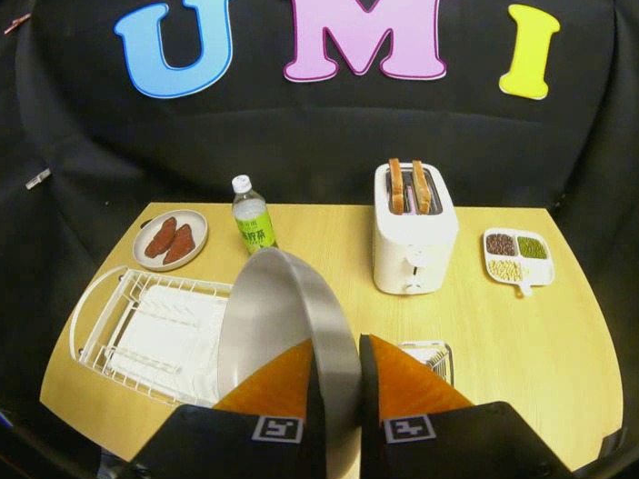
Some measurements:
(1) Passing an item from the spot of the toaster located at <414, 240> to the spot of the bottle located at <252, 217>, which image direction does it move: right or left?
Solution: Left
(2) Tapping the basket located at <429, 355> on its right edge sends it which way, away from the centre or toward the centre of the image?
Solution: Toward the centre
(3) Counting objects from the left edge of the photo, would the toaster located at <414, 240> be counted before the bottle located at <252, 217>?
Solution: No
